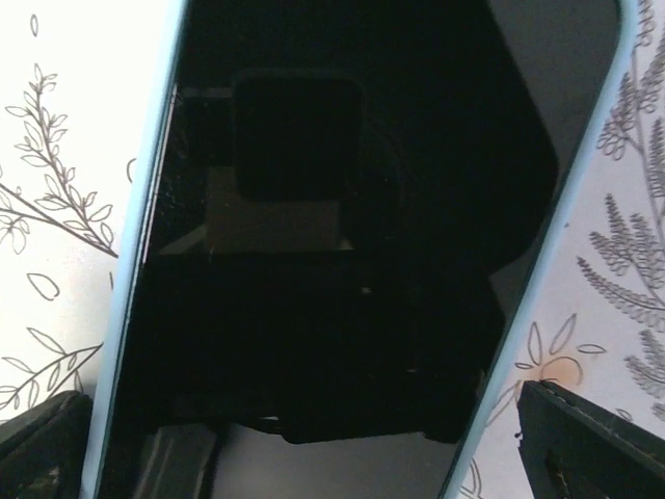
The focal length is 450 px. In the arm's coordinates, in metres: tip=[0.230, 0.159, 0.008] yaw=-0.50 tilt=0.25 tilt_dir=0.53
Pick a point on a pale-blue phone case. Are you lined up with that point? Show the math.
Pale-blue phone case: pixel (138, 222)
Spot straight below the gripper: (308, 404)
Offset right in the image ≈ -0.033 m
Offset up in the image ≈ 0.041 m
Image right, in the arm's axes = (cos(yaw), sin(yaw)) = (cos(-0.50), sin(-0.50)) = (0.878, -0.479)
Image up, in the arm's axes = (-sin(yaw), cos(yaw)) = (0.479, 0.878)
Move = offset right × image right + offset up × image up = -0.033 × (0.878, -0.479) + 0.041 × (0.479, 0.878) = (-0.009, 0.052) m
New position = tip + move = (0.230, 0.159) + (-0.009, 0.052) = (0.221, 0.211) m
Distance to move = √((-0.009)² + 0.052²) = 0.053 m
Lined up (within 0.02 m)? 0.053 ≥ 0.02, so no
